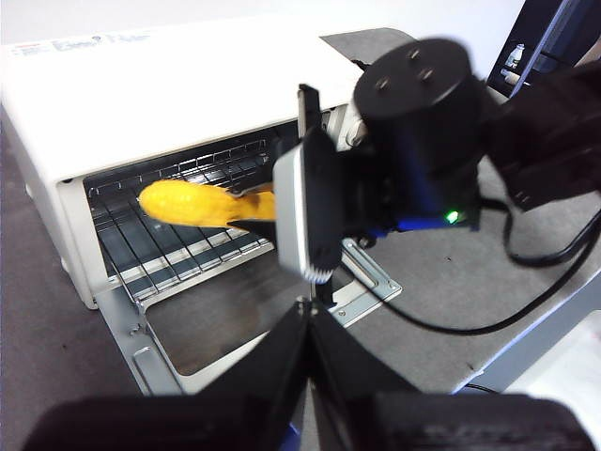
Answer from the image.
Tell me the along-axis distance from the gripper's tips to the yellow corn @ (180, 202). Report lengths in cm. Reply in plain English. 17.9 cm.
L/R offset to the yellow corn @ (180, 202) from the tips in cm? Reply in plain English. 8.9 cm to the left to line up with the yellow corn @ (180, 202).
